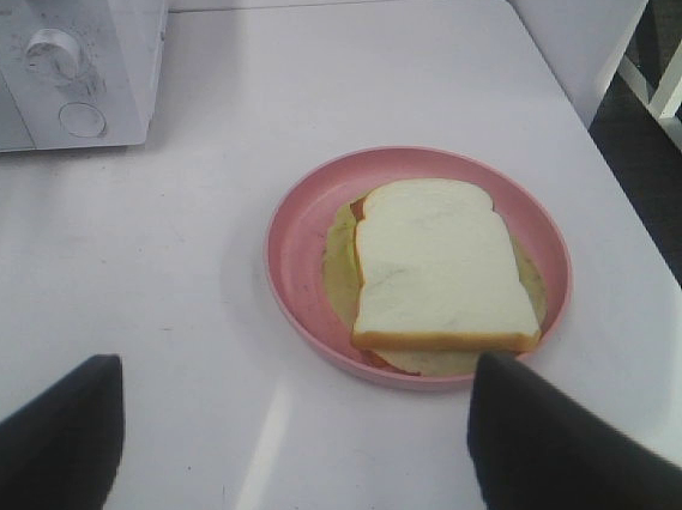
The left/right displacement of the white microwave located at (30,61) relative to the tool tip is 7.2 inches left.
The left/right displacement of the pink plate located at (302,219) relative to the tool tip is 0.4 inches right.
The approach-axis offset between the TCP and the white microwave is 13.6 inches.
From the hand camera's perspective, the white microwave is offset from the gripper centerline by 1.5 inches up.
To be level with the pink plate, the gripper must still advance 13.2 inches.
